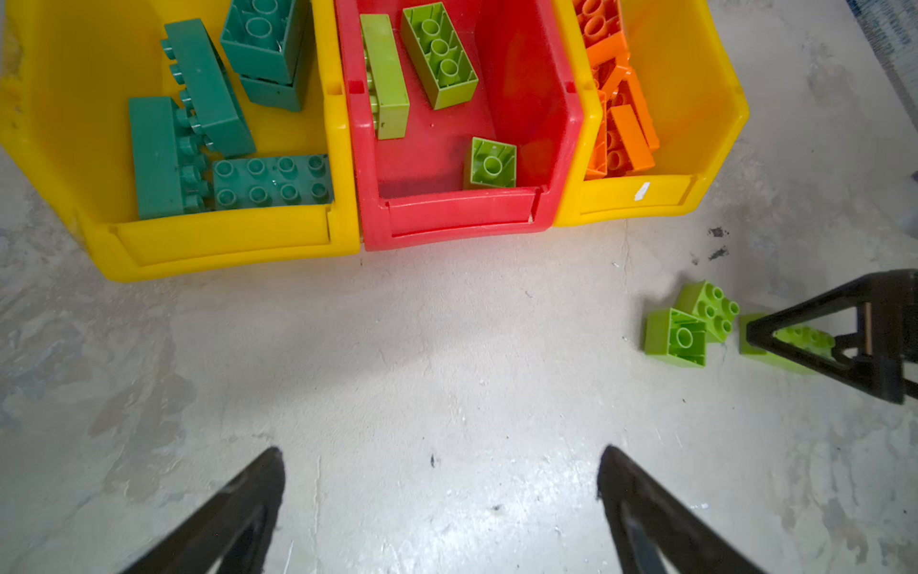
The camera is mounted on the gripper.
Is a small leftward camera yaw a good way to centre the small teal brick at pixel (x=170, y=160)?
Yes.
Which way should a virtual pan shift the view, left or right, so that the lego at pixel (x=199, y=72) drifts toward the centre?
Left.
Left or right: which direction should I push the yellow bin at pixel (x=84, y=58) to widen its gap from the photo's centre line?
Left.
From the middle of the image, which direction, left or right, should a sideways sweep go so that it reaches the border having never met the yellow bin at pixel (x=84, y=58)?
Right.
